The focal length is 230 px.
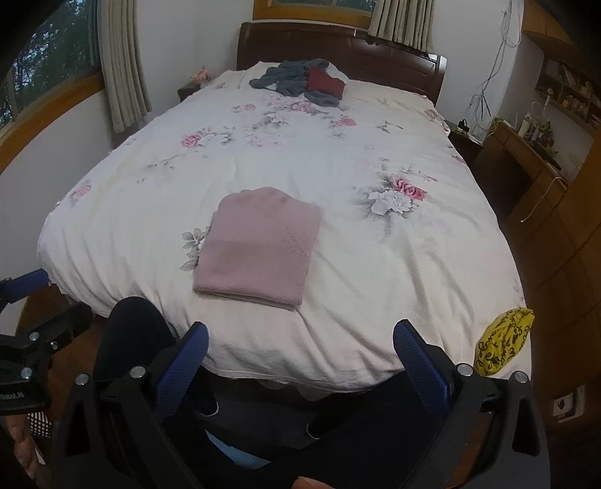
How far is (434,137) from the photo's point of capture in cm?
107.1

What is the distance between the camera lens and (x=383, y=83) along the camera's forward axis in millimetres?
1462

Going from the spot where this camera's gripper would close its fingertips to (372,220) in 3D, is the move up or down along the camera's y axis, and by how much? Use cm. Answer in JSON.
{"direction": "up", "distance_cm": 13.1}

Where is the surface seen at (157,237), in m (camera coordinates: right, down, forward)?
(-0.362, -0.051, 0.518)

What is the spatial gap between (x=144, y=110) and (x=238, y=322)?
1748mm

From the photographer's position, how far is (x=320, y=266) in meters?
0.498

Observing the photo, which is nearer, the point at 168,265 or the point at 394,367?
the point at 394,367

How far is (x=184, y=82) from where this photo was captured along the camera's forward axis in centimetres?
155.7

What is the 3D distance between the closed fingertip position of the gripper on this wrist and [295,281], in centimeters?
32.8

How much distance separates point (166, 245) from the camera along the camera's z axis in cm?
50.7

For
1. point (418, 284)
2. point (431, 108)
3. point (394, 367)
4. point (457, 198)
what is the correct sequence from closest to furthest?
1. point (394, 367)
2. point (418, 284)
3. point (457, 198)
4. point (431, 108)

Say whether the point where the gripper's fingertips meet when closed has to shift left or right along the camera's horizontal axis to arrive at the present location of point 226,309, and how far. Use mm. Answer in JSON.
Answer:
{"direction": "left", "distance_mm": 146}

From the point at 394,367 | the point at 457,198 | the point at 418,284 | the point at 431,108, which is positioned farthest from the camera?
the point at 431,108

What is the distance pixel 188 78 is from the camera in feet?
5.073

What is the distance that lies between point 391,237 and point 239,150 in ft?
2.048

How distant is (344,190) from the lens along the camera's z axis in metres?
0.674

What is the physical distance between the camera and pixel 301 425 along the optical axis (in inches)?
28.27

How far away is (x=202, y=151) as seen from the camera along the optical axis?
0.774m

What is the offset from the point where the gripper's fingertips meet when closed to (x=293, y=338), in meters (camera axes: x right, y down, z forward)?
(-0.013, 0.117, 0.293)

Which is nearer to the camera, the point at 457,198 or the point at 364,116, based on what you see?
the point at 457,198

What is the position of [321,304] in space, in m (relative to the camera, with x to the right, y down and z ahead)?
(0.043, 0.093, 0.449)

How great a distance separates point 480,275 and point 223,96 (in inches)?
62.49

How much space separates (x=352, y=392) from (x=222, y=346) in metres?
0.300

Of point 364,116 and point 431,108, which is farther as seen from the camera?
point 431,108

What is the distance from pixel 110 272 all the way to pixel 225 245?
33.5 cm

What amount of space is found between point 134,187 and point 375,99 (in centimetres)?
152.2

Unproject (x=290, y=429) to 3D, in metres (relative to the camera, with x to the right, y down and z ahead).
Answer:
(-0.033, 0.652, 0.706)
